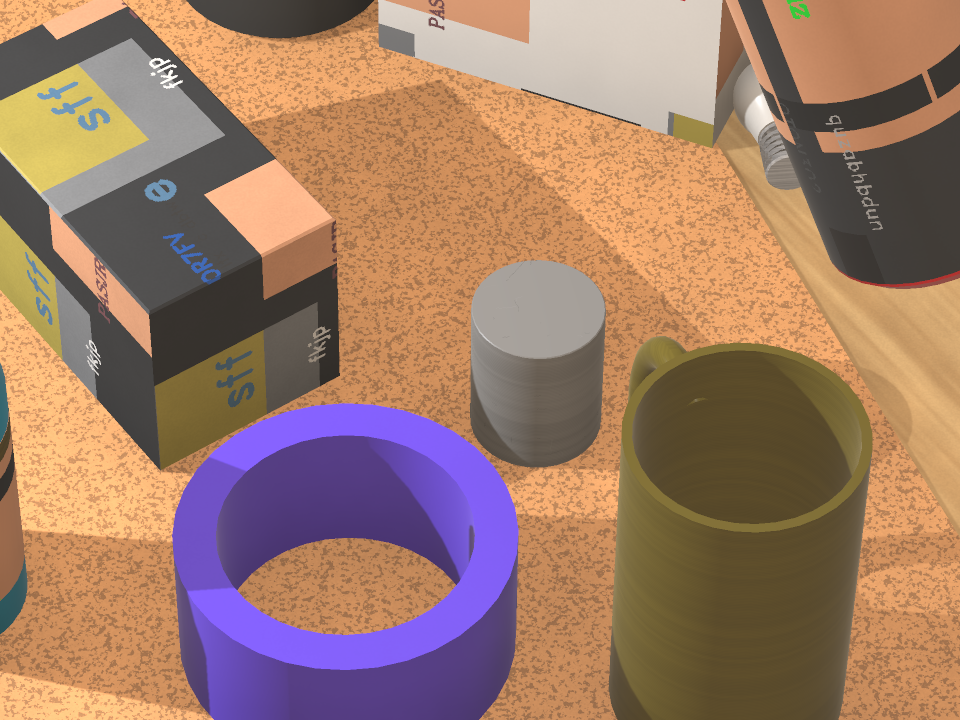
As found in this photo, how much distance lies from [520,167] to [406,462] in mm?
173

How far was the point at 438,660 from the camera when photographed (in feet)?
4.018

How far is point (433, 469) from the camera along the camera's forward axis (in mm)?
1270

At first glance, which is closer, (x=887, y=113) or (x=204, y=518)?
(x=887, y=113)

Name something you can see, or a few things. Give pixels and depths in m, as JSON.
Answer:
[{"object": "mug", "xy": [725, 582], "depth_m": 1.181}]

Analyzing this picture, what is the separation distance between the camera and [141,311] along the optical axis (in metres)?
1.277

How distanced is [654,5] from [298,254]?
165mm

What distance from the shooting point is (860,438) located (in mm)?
1191

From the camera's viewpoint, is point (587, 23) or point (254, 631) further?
point (587, 23)

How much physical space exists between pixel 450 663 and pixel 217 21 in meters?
0.314

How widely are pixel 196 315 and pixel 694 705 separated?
0.642 feet

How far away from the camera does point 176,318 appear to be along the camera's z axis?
128.3cm

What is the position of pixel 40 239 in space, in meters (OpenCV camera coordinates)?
(-0.137, -0.037, 1.323)

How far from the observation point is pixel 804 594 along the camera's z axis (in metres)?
1.191

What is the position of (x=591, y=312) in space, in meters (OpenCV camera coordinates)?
(0.034, -0.015, 1.304)

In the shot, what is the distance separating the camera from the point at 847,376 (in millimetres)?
1356

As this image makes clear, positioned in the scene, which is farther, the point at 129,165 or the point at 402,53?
the point at 402,53

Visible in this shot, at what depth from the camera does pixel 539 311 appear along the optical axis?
51.35 inches
